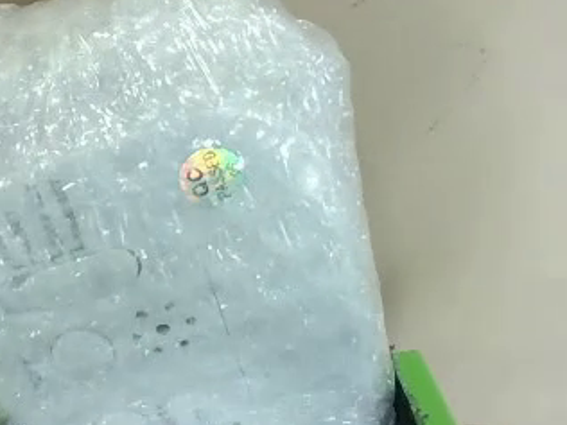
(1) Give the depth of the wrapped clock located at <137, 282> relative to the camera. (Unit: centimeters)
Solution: 9.7 cm
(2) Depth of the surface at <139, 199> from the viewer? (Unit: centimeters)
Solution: 9.1 cm
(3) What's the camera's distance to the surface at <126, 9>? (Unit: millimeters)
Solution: 91 mm
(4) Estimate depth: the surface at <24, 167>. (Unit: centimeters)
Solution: 8.6 cm
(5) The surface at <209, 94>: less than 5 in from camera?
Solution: yep
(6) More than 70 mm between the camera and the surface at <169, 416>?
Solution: yep
